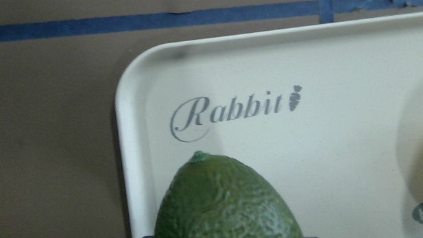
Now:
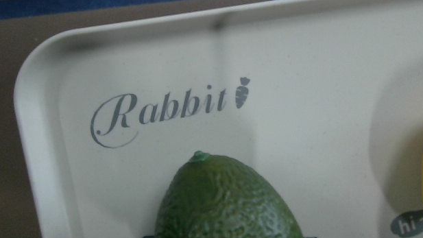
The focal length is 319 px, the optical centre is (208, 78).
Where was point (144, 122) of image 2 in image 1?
[214, 121]
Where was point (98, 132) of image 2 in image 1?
[176, 128]
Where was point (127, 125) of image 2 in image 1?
[200, 123]
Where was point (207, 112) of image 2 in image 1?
[265, 113]
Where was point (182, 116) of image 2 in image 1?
[244, 116]
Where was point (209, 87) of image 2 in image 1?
[268, 93]
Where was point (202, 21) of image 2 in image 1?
[266, 39]
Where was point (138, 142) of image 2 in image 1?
[210, 137]
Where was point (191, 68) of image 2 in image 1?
[254, 77]
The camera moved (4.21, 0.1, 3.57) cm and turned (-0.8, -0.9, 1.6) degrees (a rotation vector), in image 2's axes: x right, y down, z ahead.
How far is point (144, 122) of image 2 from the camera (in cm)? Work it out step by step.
Match in image 1: (214, 121)
Lens distortion: small
Corrected for the turn = (214, 121) rotated by (0.8, 0.9, -1.6) degrees = (220, 116)
Disparity in x = 220 − 144 = 76 px
Pixels from centre = 220 − 208 = 12 px
Depth = (focal length × move right − pixels from centre × move ahead) / disparity = (319 × 4.21 − 12 × 3.57) / 76 = (1342.99 − 42.84) / 76 = 1300.15 / 76 = 17.1 cm
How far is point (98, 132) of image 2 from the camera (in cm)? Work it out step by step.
Match in image 1: (176, 128)
Lens distortion: small
Corrected for the turn = (176, 128) rotated by (0.8, 0.9, -1.6) degrees = (182, 124)
Disparity in x = 182 − 98 = 84 px
Pixels from centre = 182 − 208 = -26 px
Depth = (focal length × move right − pixels from centre × move ahead) / disparity = (319 × 4.21 − (-26) × 3.57) / 84 = (1342.99 − (-92.82)) / 84 = 1435.81 / 84 = 17.1 cm
